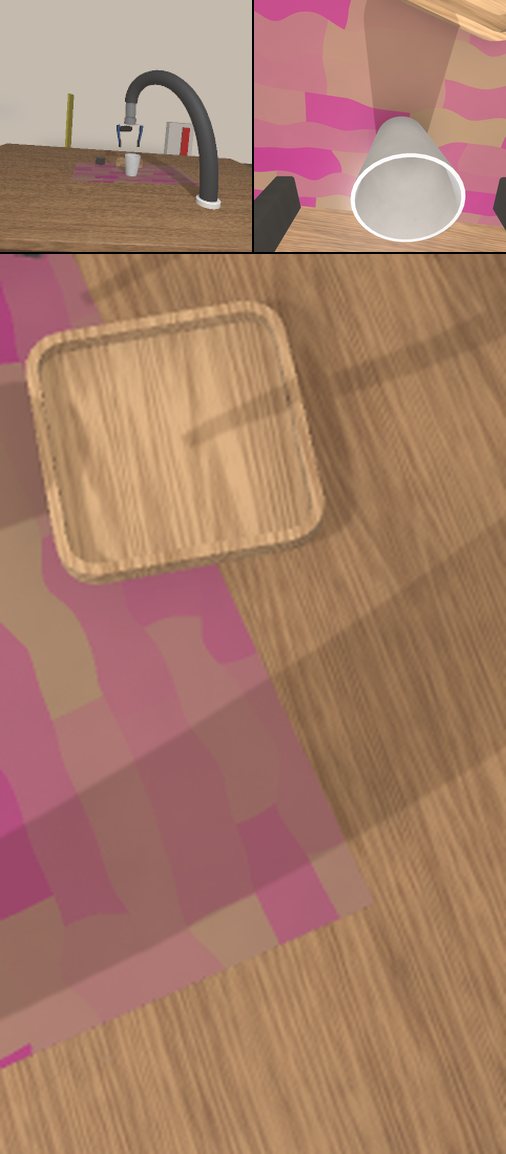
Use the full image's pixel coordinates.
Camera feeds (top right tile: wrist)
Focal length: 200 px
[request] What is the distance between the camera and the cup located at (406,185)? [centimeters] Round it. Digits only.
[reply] 21
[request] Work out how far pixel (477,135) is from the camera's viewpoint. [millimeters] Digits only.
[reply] 231
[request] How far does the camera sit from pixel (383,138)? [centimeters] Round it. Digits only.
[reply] 17
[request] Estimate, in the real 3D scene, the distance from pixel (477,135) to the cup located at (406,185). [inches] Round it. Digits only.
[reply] 4
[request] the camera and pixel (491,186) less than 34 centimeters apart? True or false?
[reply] true
